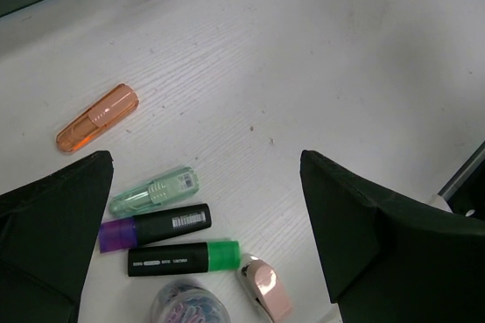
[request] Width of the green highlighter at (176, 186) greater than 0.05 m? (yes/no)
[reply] No
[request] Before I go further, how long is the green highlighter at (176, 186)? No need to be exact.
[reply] 0.08 m
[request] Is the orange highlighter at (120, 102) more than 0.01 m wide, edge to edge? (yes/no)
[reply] Yes
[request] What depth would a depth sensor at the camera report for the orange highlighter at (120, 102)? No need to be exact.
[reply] 0.33 m
